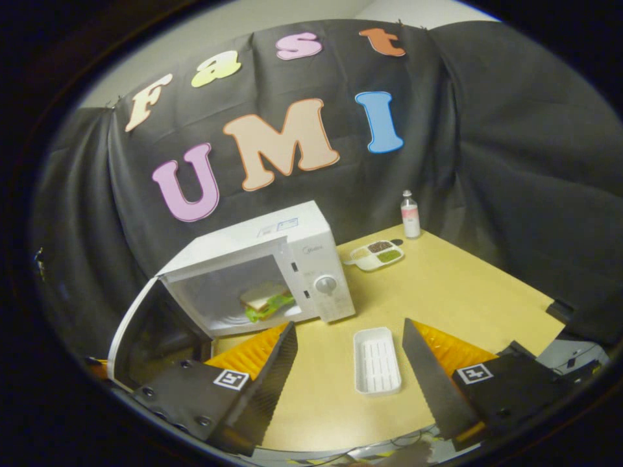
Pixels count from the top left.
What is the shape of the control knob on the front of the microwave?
Round.
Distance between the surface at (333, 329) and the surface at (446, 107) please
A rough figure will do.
Just about 108 centimetres.
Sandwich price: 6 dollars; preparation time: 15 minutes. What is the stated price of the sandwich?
The stated price of the sandwich is 6 dollars.
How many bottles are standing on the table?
There is one bottle standing on the table.
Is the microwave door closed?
No, it is open.
